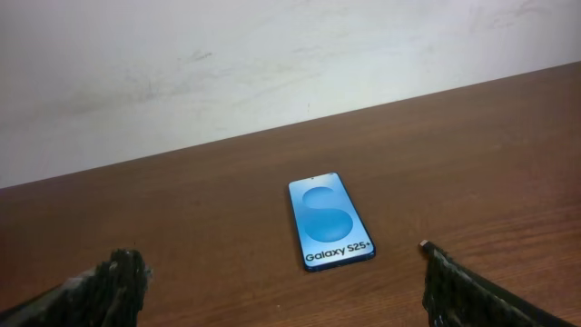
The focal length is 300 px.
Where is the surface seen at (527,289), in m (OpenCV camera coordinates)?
(0.200, 0.106, 0.246)

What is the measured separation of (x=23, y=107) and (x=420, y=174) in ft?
2.286

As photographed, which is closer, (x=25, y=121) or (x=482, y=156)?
(x=482, y=156)

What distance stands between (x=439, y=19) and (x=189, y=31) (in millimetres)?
478

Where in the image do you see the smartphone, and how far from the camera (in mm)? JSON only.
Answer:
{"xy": [331, 221], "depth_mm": 345}

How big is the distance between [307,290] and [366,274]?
59 millimetres

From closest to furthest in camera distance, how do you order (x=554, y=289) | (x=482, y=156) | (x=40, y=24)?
1. (x=554, y=289)
2. (x=482, y=156)
3. (x=40, y=24)

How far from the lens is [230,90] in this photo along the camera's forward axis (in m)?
0.579

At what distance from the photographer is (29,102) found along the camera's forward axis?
536 mm

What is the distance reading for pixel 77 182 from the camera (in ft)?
1.875

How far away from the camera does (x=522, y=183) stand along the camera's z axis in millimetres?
355

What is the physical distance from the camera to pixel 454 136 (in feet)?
1.564

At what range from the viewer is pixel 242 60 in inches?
21.91

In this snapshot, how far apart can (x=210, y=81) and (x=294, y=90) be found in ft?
0.546

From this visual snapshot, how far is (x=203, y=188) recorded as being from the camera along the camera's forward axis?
472mm

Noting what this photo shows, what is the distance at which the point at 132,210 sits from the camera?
1.486 feet

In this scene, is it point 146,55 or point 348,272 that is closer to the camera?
point 348,272

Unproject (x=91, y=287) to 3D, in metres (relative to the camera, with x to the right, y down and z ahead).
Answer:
(-0.053, 0.033, 0.077)
